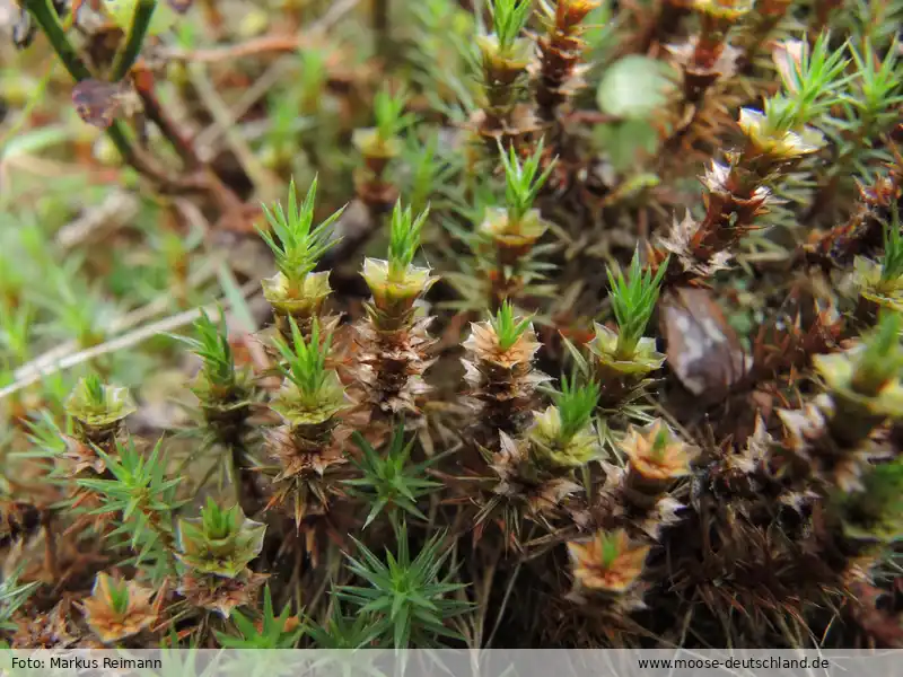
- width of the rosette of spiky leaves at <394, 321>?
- 0.007 m wide.
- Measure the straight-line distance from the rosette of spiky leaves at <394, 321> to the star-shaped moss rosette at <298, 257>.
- Around 0.012 m.
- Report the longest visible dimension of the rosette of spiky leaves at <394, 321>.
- Around 0.022 m, longest side.
